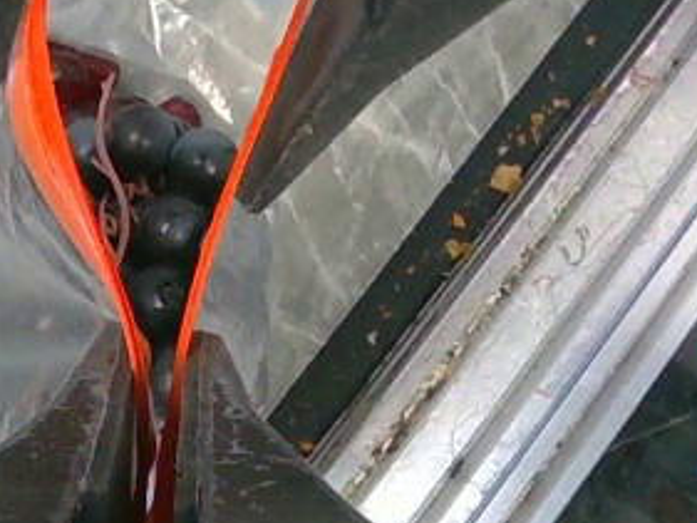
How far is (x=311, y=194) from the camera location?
39.5cm

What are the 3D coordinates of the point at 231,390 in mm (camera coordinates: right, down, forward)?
(-15, 16, 120)

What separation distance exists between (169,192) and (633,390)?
25.4cm

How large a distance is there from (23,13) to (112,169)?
4.06 inches

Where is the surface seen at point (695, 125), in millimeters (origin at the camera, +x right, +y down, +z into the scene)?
(149, -60, 445)

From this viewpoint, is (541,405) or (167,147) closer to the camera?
(167,147)

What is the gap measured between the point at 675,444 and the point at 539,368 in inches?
21.40

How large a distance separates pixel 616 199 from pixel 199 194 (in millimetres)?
243

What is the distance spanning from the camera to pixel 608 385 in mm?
424

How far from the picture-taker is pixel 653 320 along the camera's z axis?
431 millimetres

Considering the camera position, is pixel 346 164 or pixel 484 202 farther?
pixel 484 202

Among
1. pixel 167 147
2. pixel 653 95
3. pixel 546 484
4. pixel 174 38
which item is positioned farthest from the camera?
pixel 653 95

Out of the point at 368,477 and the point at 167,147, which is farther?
the point at 368,477

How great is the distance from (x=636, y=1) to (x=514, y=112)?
0.253 ft

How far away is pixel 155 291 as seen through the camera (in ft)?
0.745

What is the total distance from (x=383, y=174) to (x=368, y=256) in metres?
0.034

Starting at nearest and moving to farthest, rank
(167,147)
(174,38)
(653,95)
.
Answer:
1. (167,147)
2. (174,38)
3. (653,95)

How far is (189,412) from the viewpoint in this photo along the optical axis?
4.42 inches

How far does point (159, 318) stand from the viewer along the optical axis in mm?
224

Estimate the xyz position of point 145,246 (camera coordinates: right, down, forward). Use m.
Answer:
(-0.050, -0.004, 0.234)

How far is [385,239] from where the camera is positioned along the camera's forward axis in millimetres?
403

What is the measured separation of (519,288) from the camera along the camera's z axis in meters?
0.417

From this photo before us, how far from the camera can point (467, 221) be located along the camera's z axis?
1.411ft
